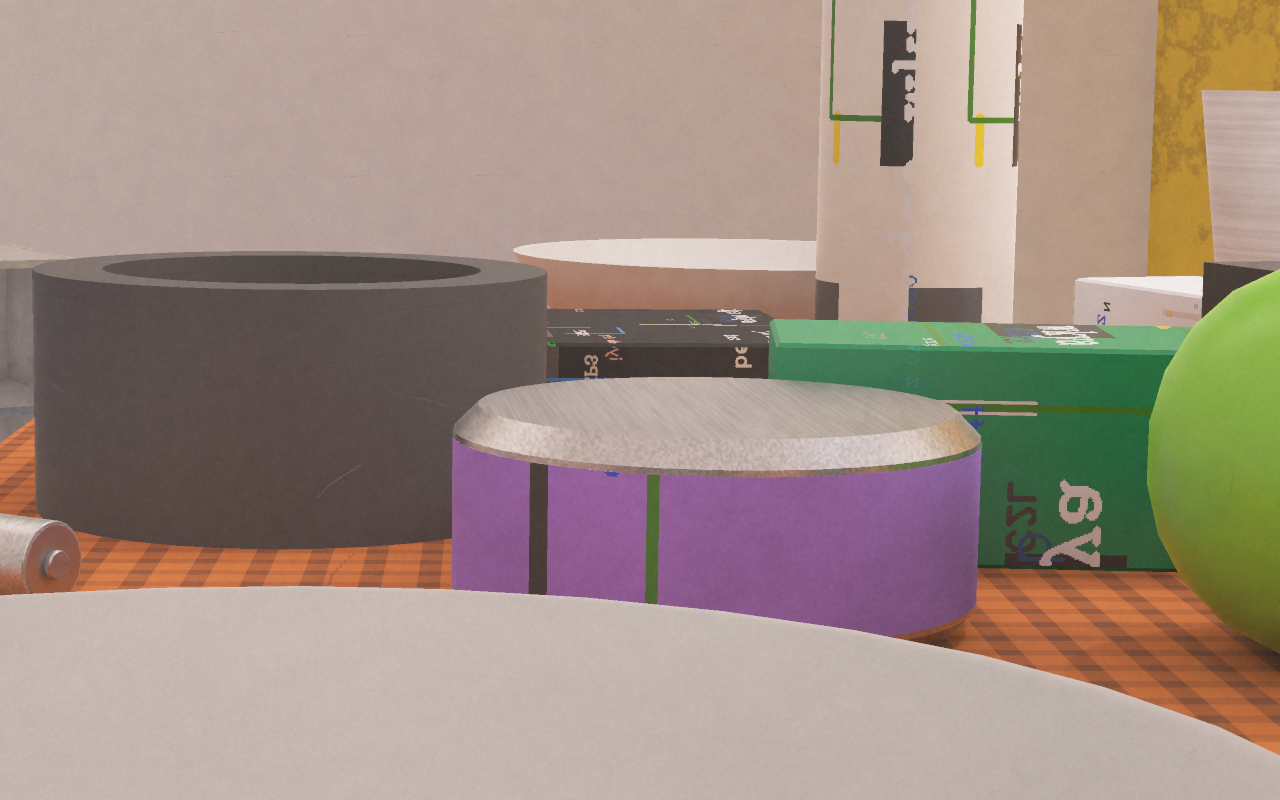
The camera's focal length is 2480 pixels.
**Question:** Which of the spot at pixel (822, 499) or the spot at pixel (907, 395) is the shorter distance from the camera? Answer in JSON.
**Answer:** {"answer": "spot at pixel (822, 499)"}

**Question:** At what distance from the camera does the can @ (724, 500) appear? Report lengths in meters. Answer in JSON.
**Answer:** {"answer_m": 0.359}

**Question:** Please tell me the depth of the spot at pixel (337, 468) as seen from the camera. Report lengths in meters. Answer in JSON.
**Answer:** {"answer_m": 0.457}

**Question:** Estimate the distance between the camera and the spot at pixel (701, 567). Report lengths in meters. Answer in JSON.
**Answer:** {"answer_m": 0.360}

